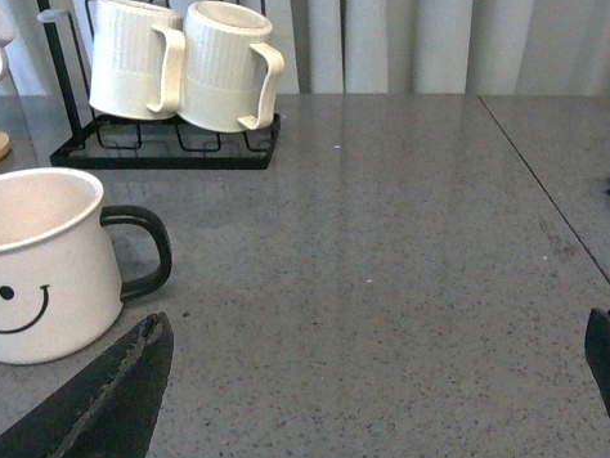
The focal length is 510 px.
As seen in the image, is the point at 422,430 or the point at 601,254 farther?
the point at 601,254

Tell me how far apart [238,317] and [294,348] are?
1.77 inches

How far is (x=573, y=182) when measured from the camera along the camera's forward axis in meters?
0.48

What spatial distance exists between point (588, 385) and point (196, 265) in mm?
262

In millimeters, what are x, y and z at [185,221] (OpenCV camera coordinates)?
(-99, -6, 430)

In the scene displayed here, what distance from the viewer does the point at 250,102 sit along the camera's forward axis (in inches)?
18.17

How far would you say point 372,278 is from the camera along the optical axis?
36.1 centimetres

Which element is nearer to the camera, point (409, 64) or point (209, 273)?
point (209, 273)

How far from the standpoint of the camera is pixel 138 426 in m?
0.09

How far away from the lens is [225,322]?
1.073ft

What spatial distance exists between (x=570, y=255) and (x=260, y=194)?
26.2 cm

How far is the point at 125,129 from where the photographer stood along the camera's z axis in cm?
60.8

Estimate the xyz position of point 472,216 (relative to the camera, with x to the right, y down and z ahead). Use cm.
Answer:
(14.3, -1.1, 43.0)

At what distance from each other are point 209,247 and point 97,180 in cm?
11.2

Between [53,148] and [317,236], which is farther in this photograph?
[53,148]

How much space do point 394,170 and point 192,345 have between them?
11.19 inches

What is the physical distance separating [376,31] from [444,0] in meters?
0.10

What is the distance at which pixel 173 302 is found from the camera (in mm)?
343

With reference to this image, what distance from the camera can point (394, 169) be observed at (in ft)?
1.68

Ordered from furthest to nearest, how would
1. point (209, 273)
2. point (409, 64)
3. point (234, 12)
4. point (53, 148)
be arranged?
point (409, 64) > point (53, 148) > point (234, 12) > point (209, 273)

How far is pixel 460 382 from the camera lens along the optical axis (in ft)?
0.93

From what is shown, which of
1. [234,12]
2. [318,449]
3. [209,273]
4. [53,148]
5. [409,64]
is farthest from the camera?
[409,64]

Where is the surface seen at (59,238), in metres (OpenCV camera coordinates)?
(-0.125, 0.005, 0.265)
